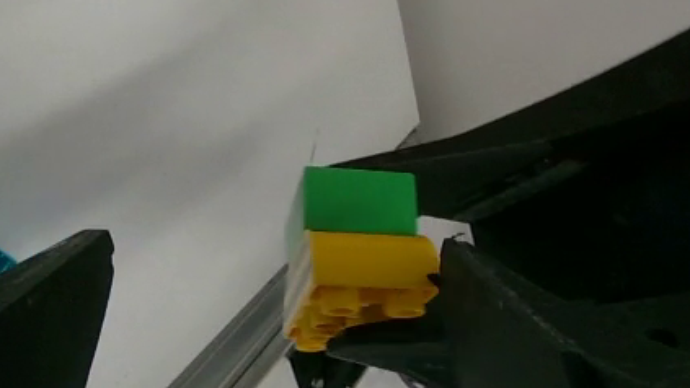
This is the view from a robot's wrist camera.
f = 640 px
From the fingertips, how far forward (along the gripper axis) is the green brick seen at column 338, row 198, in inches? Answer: 1.0 in
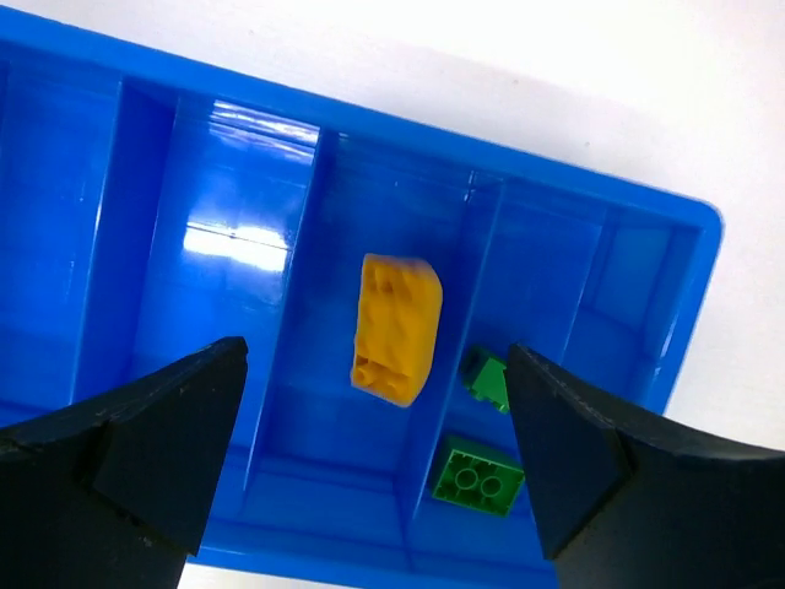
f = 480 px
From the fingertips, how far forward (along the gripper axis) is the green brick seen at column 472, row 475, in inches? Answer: 0.6 in
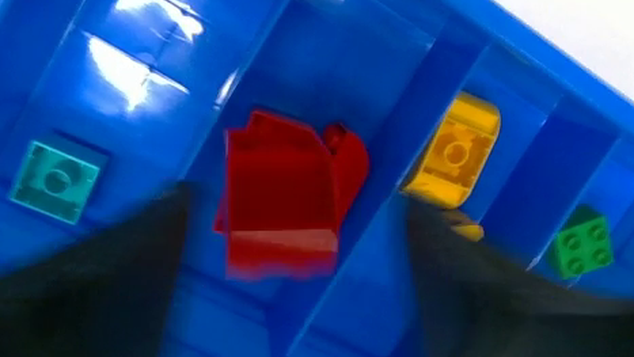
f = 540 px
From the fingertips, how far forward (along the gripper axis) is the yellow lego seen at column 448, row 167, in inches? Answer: 3.3 in
